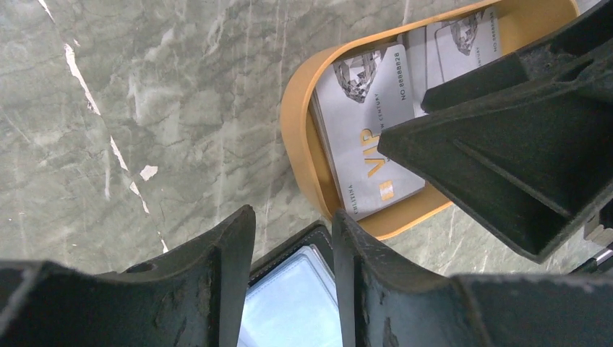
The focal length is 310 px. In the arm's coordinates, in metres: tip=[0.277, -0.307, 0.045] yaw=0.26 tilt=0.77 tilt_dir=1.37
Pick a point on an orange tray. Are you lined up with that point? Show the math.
Orange tray: pixel (533, 18)
Where the gripper would land if it went straight down: (269, 192)
Gap right in the image ≈ 0.163 m
Gap up in the image ≈ 0.106 m
Image right, in the arm's axes = (cos(yaw), sin(yaw)) = (cos(0.26), sin(0.26)) = (0.966, 0.257)
Image up, in the arm's axes = (-sin(yaw), cos(yaw)) = (-0.257, 0.966)
Move = gap right · image right + gap up · image up = 0.163 · (0.966, 0.257) + 0.106 · (-0.257, 0.966) = (0.130, 0.144) m
New position = tip + move = (0.277, -0.307) + (0.130, 0.144) = (0.407, -0.163) m
Distance to move = √(0.130² + 0.144²) = 0.194 m
Lined up (within 0.02 m)? 0.194 ≥ 0.02, so no
